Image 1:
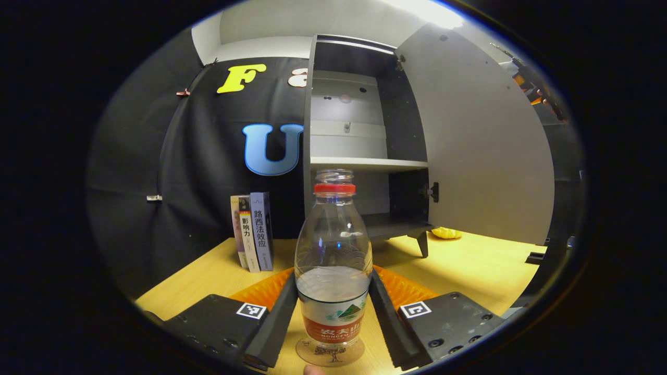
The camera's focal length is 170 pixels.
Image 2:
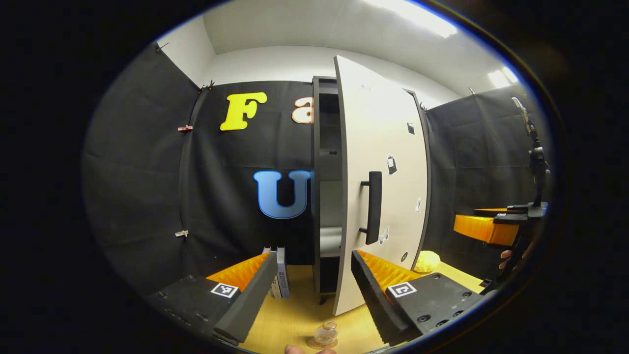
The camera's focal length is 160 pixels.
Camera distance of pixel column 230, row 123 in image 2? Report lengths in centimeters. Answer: 79 cm.
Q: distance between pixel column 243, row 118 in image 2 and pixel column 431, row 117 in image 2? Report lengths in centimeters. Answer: 146 cm.
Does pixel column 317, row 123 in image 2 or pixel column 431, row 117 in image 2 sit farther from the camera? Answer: Pixel column 431, row 117 in image 2.
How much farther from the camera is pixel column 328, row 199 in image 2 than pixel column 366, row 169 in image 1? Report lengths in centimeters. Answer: 18 cm.
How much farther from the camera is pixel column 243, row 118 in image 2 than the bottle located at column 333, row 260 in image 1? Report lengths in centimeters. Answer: 71 cm.
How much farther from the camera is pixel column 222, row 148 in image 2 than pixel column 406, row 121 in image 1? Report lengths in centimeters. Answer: 26 cm.
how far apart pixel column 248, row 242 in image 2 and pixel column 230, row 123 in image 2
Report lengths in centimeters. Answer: 81 cm.
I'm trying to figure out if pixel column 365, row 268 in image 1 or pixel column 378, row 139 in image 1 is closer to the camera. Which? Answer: Pixel column 365, row 268 in image 1.
